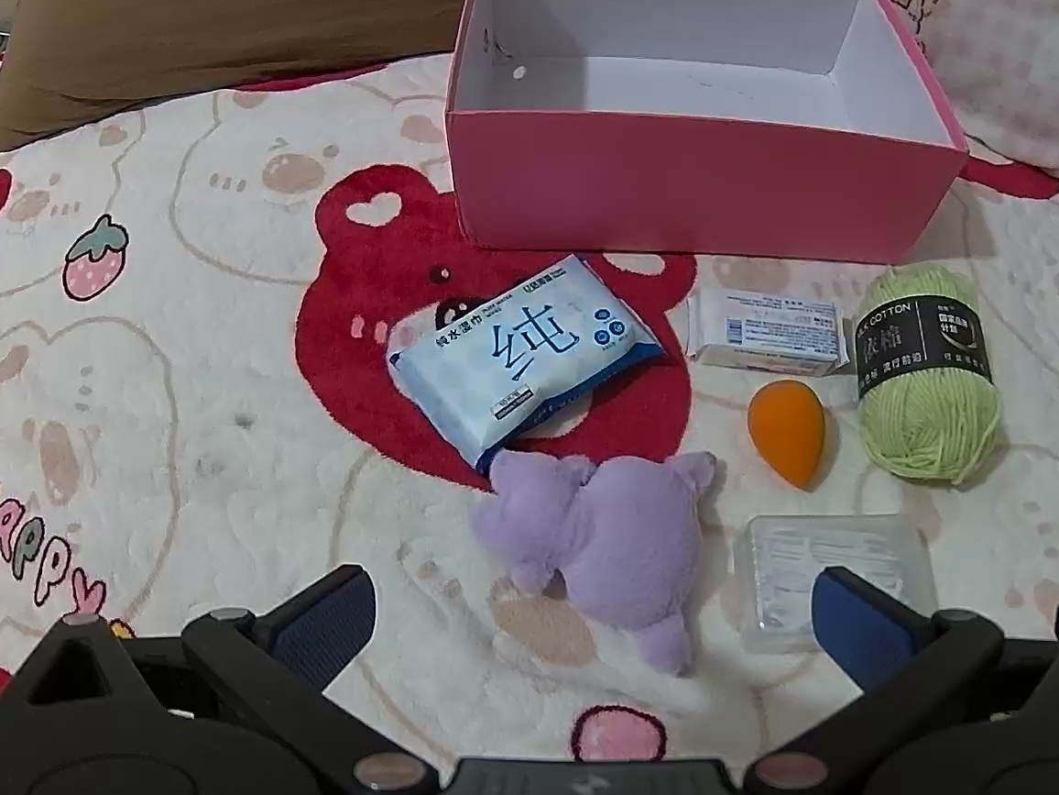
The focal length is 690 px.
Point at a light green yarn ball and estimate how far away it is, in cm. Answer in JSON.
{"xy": [927, 424], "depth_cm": 30.2}
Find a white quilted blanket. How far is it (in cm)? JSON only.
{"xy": [118, 387], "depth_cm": 34.3}
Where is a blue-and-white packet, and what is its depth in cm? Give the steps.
Pixel: (499, 370)
Endpoints: (430, 420), (614, 295)
Apparent span = sqrt((614 - 430)^2 + (420 - 295)^2) = 222 px
Real span: about 11.7 cm
Depth = focal length * real span / apparent span = 690 * 11.7 / 222 = 36.4 cm
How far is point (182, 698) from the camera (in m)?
0.082
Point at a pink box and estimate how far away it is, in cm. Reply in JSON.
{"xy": [642, 97], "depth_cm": 46.6}
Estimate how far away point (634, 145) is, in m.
0.322
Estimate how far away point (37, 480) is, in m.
0.306
